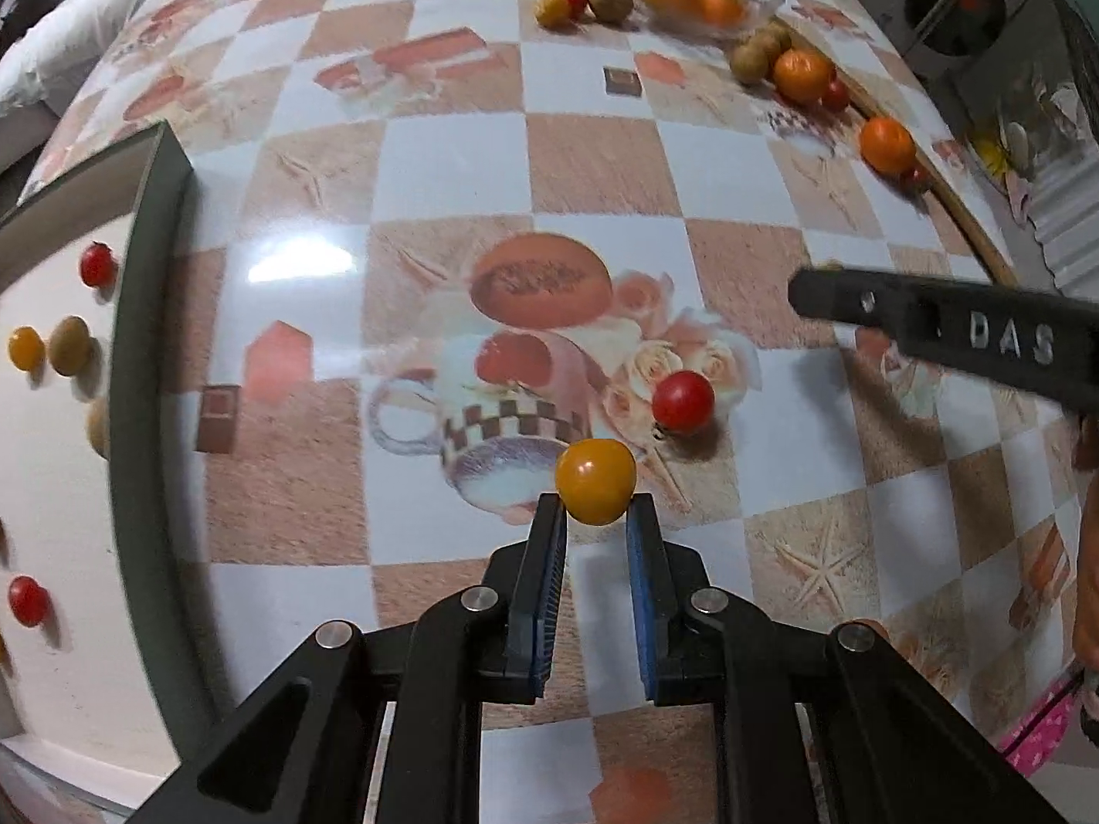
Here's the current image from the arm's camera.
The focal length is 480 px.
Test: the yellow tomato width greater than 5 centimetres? nope
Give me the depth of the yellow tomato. 11.6 centimetres
